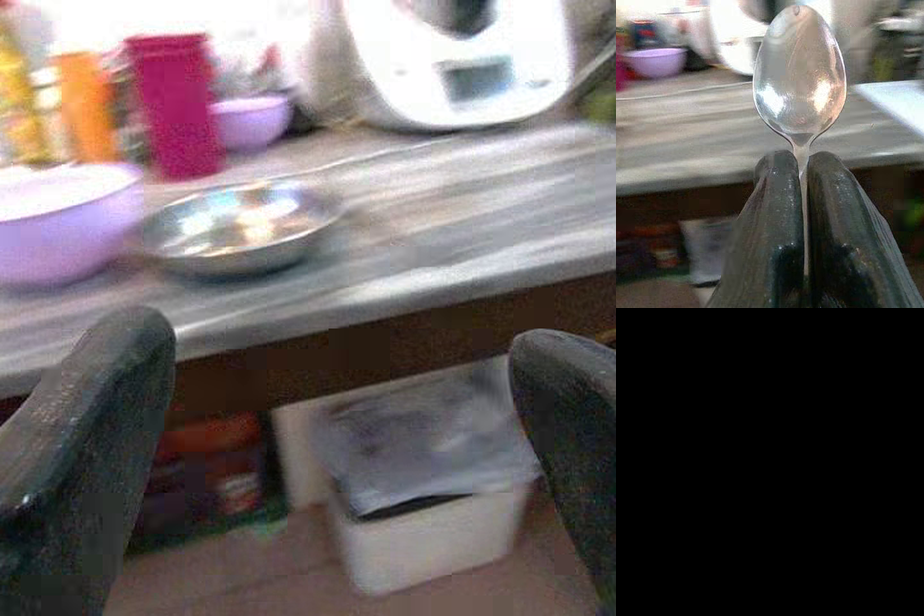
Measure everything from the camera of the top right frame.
Is it the case that pixel (636, 41) lies farther from the camera than the metal spoon at (799, 72)? Return a boolean. -> true
Pixel (684, 239) and pixel (825, 296): which is further from the camera? -> pixel (684, 239)
What is the Euclidean distance between pixel (812, 295) and the metal spoon at (799, 72)? Roughly is fine. Spell it out. -> four inches
Is it the case that pixel (829, 87) lies farther from the camera than pixel (861, 204)? Return a boolean. -> true
